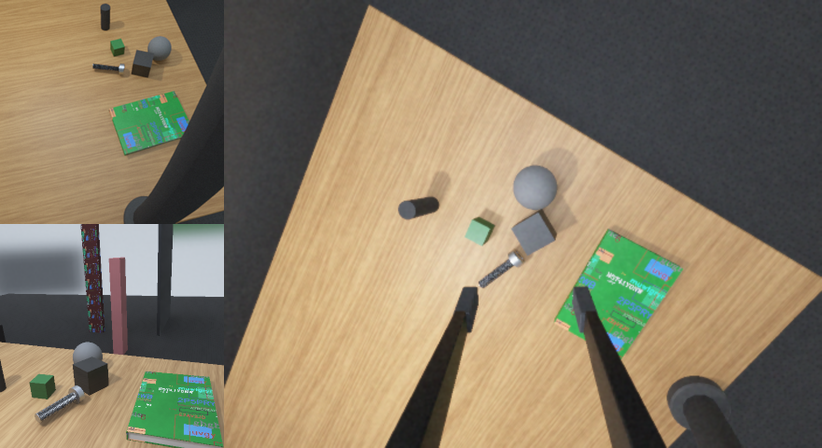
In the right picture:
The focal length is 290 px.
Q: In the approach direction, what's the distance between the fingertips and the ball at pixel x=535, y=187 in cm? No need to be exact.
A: 25 centimetres
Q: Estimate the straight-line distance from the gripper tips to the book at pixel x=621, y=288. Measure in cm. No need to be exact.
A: 33 centimetres
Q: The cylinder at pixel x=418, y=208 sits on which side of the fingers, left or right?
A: Left
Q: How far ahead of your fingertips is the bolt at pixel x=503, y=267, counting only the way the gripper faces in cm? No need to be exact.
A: 28 centimetres
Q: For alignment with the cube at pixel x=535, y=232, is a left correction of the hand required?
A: No
